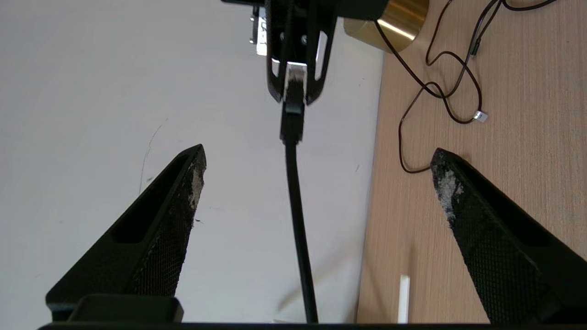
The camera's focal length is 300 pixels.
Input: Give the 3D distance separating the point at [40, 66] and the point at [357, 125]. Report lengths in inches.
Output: 19.9 in.
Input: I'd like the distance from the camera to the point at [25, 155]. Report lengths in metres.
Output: 0.392 m.
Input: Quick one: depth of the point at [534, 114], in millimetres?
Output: 328 mm.
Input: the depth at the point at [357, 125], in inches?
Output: 22.8 in.
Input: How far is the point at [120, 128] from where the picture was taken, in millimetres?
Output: 434 mm.
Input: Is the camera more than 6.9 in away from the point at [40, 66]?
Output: Yes.
